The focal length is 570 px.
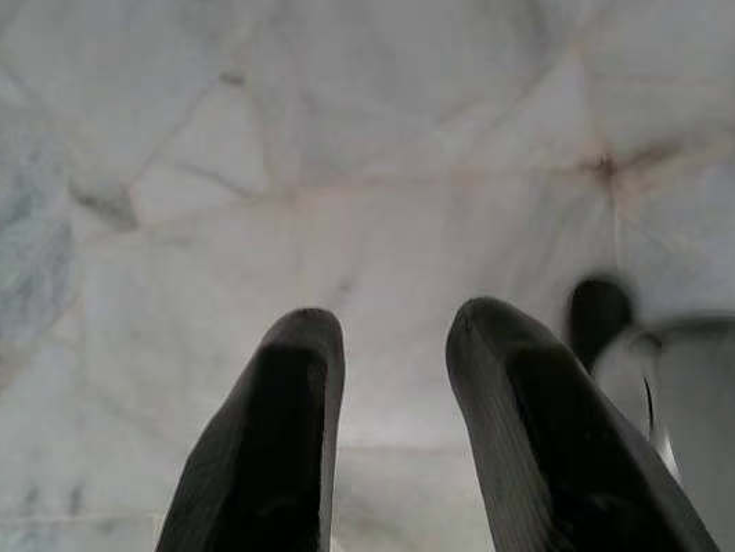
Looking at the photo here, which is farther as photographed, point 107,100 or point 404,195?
point 107,100

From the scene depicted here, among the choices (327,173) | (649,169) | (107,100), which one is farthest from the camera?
(107,100)

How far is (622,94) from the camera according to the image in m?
0.62

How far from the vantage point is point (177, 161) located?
0.74 metres

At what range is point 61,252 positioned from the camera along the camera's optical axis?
0.79 m

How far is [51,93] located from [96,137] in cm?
10.7

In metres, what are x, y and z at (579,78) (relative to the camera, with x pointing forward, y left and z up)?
(0.631, -0.234, 0.219)

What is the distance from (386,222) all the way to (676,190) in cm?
31.3

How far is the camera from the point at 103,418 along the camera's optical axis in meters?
0.77

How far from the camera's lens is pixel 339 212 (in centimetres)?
68.4

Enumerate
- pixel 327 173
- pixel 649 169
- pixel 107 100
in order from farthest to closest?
pixel 107 100 → pixel 327 173 → pixel 649 169

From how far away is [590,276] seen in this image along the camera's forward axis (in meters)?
0.62

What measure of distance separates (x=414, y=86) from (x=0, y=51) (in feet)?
2.06

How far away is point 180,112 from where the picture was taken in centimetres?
74.3

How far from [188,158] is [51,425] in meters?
0.43

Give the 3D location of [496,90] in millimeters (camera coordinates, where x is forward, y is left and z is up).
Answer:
(649, -146, 211)

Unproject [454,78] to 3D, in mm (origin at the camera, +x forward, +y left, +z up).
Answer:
(659, -100, 229)

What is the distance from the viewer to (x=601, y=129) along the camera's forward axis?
0.62 m

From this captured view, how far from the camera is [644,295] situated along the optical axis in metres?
0.61

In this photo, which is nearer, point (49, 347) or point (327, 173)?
point (327, 173)

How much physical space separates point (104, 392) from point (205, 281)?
0.22 meters

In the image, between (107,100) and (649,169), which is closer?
(649,169)

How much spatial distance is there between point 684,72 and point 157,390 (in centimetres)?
73.3
